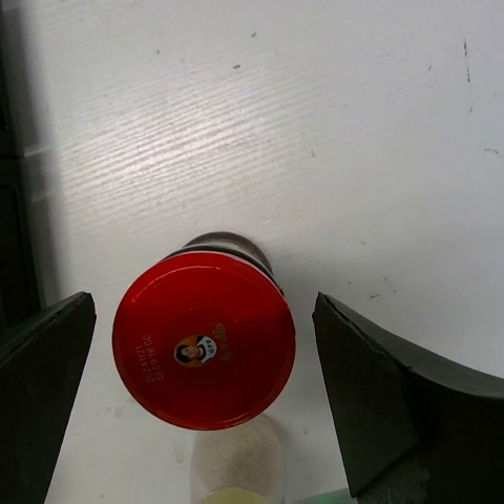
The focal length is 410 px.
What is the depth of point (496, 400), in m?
0.054
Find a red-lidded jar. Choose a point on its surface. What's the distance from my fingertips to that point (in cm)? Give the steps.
Where the fingertips would meet: at (203, 304), depth ~ 14.9 cm
Red-lidded jar: at (205, 330), depth ~ 14.3 cm
Ahead = object depth - fingertip depth = 14.3 - 14.9 = -0.6 cm
Right of the fingertips ~ 0.1 cm
Down from the fingertips ~ 0.8 cm
Distance = sqrt(ahead**2 + right**2 + down**2) = sqrt((-0.6)**2 + 0.1**2 + 0.8**2) = 1.0 cm
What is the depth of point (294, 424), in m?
0.288
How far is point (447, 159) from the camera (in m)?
0.261
